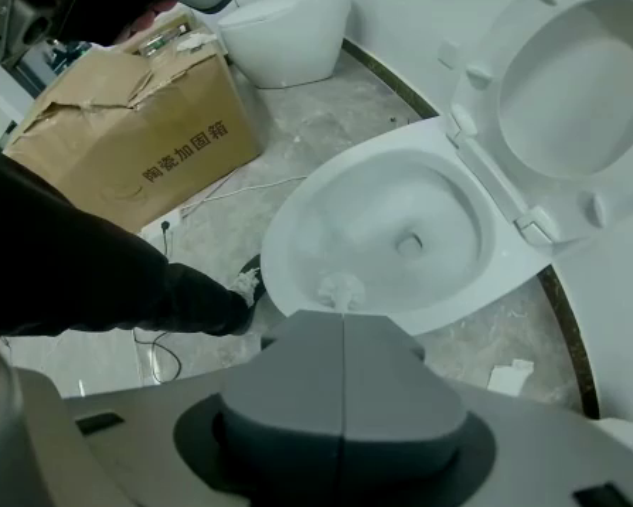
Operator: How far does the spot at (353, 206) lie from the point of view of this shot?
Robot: Around 18.0 inches.
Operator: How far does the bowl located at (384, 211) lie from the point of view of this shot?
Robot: Around 20.1 inches.
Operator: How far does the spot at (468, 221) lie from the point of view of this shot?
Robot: Around 15.8 inches.
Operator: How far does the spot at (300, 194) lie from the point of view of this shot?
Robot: Around 13.9 inches.
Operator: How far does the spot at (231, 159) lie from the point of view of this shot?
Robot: Around 32.4 inches.
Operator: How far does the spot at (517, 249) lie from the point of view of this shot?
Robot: Around 11.1 inches.
